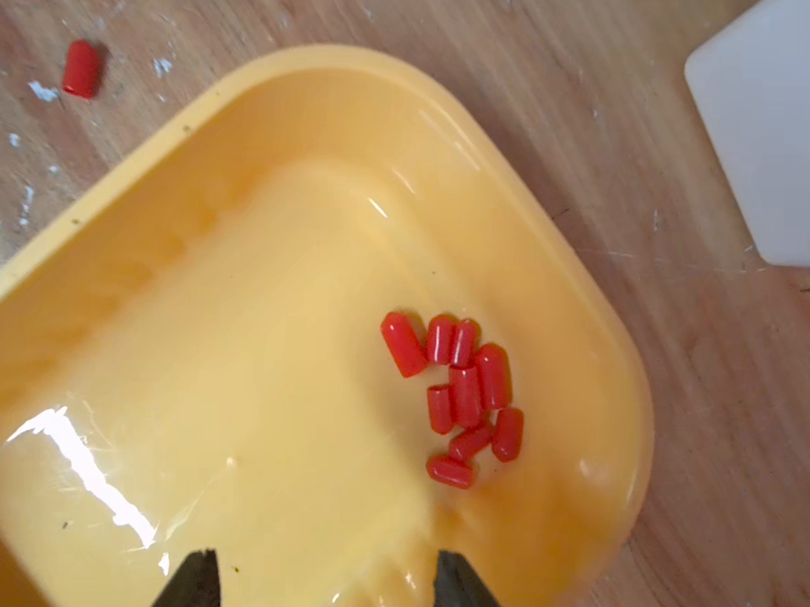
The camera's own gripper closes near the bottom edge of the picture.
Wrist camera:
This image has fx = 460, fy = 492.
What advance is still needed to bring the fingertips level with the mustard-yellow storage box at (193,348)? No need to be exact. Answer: About 0.09 meters
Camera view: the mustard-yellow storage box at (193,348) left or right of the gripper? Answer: Left
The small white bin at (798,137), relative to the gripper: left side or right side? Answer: Right
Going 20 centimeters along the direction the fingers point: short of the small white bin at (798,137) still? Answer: No
